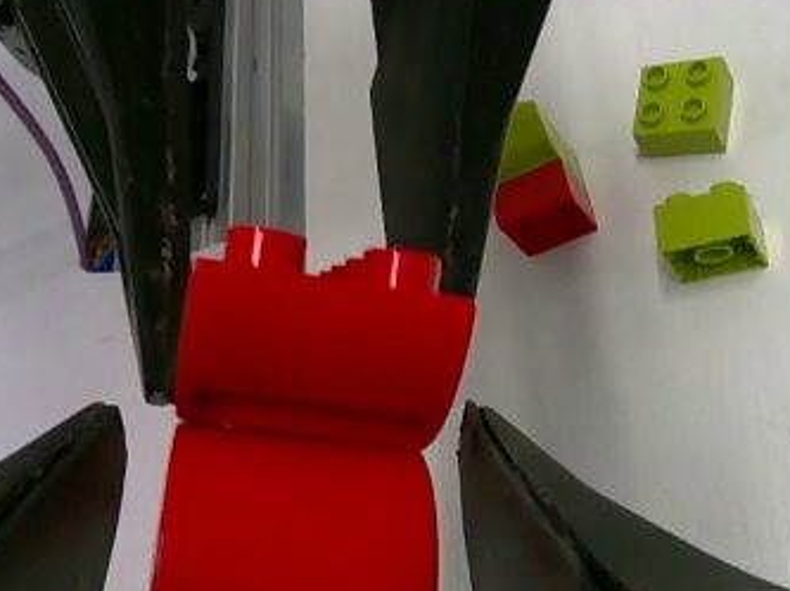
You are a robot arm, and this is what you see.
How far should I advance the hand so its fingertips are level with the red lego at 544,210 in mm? 184
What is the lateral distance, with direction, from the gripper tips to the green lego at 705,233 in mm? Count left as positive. -136
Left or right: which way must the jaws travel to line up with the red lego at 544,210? right
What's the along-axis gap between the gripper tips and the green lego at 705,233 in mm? 147
